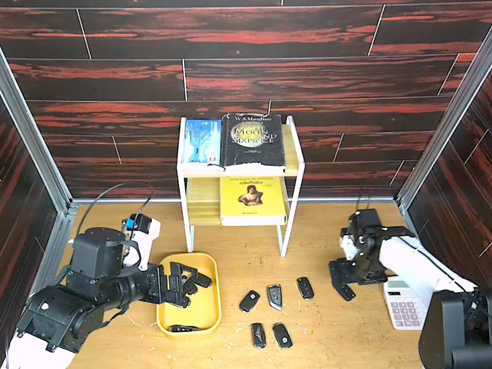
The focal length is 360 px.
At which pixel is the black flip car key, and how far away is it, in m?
(248, 301), 0.981 m
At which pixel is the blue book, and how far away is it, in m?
(205, 149), 0.864 m
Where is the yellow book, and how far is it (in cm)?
(246, 200), 96.8 cm
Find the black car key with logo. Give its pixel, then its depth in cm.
(282, 335), 91.4 cm
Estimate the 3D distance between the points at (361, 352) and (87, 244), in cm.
74.8
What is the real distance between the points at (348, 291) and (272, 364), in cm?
30.4
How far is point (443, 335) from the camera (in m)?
0.490
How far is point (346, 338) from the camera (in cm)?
92.2
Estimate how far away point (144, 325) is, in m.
0.952
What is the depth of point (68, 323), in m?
0.436
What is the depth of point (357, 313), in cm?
97.5
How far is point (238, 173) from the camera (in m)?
0.822
